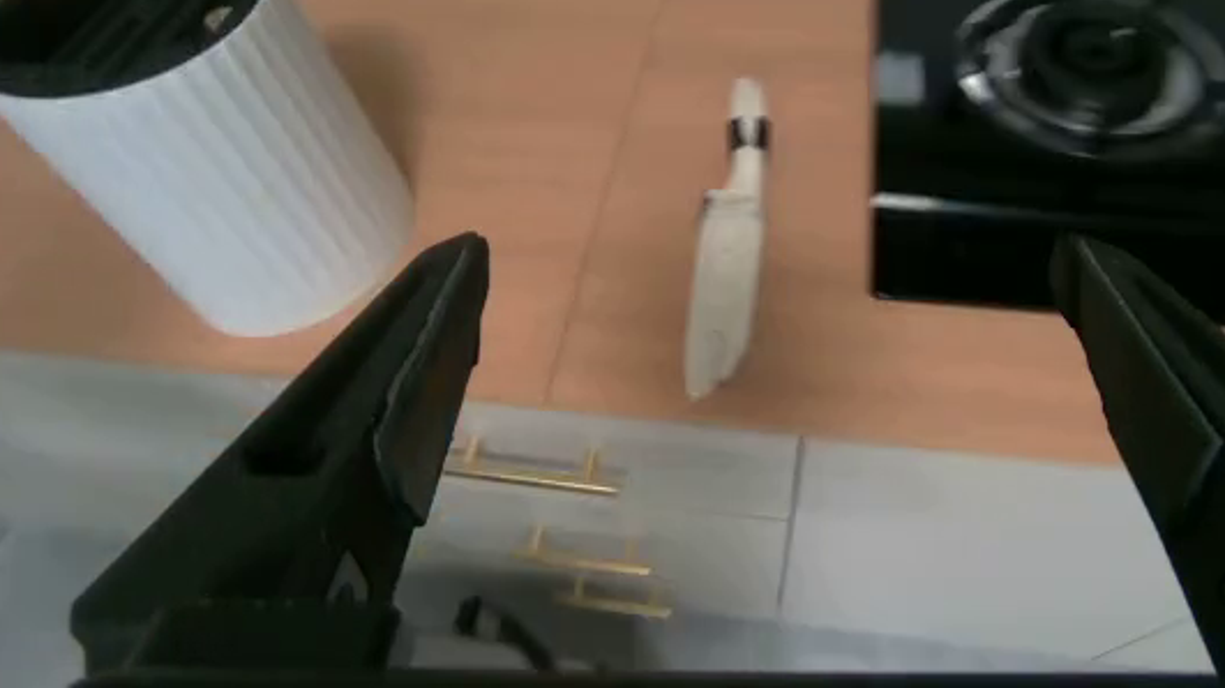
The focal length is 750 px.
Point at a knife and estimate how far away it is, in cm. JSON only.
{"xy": [727, 238], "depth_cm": 47.9}
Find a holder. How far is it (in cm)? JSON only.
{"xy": [204, 135], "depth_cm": 36.7}
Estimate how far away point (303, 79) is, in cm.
40.7
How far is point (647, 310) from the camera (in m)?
0.47
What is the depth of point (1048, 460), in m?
0.42
